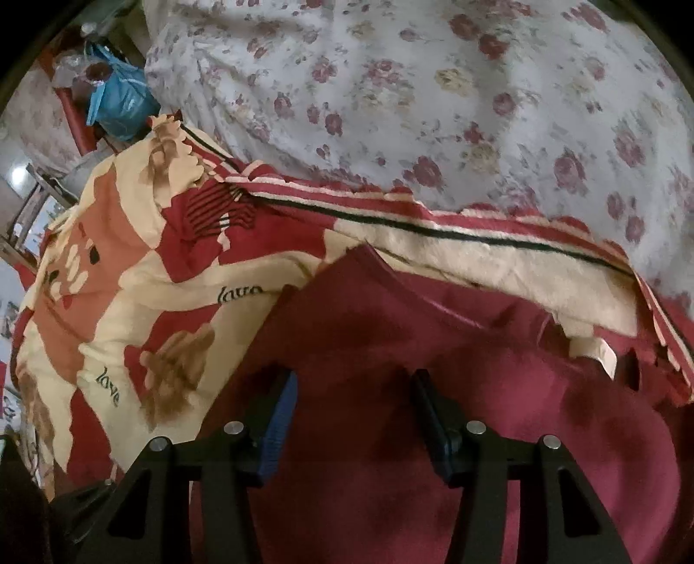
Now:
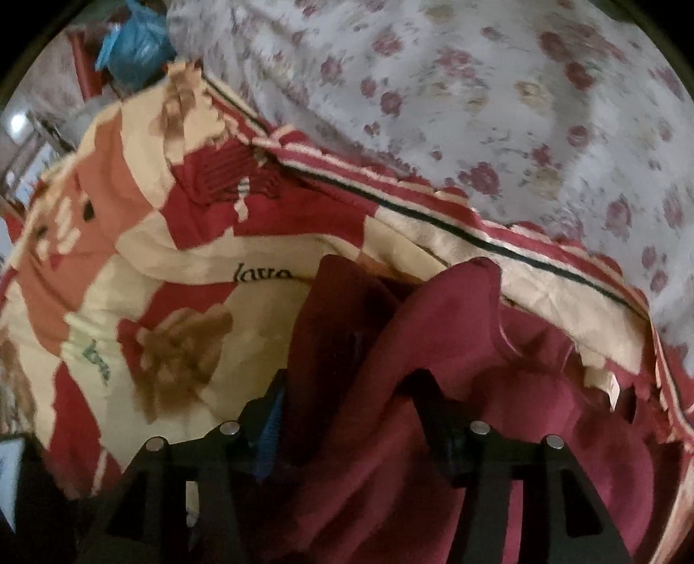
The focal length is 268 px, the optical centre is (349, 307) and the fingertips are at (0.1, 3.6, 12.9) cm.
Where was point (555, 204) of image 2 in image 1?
[498, 177]
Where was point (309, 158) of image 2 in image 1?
[275, 187]
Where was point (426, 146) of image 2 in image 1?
[369, 155]
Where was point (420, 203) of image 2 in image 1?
[374, 208]
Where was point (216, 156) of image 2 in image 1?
[197, 197]
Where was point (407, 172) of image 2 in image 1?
[359, 182]
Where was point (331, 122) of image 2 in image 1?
[289, 152]
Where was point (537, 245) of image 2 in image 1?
[490, 223]
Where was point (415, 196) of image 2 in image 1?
[369, 203]
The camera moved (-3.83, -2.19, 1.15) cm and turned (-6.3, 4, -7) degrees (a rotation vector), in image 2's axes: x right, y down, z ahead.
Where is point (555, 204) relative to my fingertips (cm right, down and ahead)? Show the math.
In image 1: (498, 177)
Lens distortion: too large to triangulate
Estimated depth ≈ 13.6 cm
Right of the camera ≈ 14.5 cm
Down from the camera ≈ -7.3 cm
From the fingertips = (right, down, depth) − fingertips = (14.5, -7.3, 13.6) − (0.1, 3.6, 12.9) = (14.4, -10.9, 0.7) cm
If I closed now, would that point be between the fingertips? no
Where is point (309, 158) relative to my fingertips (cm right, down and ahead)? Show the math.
In image 1: (275, 187)
Lens distortion: too large to triangulate
Estimated depth ≈ 21.1 cm
Right of the camera ≈ -3.6 cm
Down from the camera ≈ -13.4 cm
From the fingertips = (right, down, depth) − fingertips = (-3.6, -13.4, 21.1) − (0.1, 3.6, 12.9) = (-3.7, -17.0, 8.2) cm
If I closed now, would that point be between the fingertips? no
